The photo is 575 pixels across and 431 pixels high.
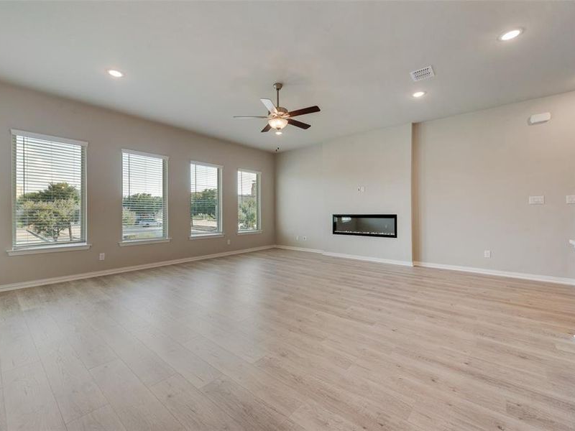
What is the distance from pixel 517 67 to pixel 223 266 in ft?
18.5

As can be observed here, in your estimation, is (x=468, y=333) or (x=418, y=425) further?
(x=468, y=333)

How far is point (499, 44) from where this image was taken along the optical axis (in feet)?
9.34

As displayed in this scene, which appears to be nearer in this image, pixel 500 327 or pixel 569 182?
pixel 500 327

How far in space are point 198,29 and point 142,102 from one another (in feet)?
7.44

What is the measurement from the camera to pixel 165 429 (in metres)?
1.30

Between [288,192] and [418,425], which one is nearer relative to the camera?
[418,425]

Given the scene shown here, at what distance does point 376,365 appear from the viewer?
191 centimetres

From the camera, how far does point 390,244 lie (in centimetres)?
565

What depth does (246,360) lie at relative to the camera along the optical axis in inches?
76.5

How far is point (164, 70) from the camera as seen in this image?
10.5ft

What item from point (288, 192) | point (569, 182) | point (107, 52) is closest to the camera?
point (107, 52)

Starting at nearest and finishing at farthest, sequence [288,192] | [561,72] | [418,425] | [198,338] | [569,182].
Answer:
[418,425] < [198,338] < [561,72] < [569,182] < [288,192]

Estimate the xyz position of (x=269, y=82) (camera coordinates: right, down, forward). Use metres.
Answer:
(-0.27, -1.91, 3.54)

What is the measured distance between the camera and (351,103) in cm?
431

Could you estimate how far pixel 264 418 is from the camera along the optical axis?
1404 millimetres

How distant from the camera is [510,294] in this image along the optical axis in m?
3.60

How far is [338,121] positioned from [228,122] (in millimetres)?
2300

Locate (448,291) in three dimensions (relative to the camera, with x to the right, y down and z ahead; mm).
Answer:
(2330, 1103, 3704)

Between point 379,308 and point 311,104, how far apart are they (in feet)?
11.1

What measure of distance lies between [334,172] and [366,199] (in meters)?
1.14

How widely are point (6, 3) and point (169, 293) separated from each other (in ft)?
11.2

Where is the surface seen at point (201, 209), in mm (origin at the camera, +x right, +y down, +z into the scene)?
(-2153, -151, 6060)
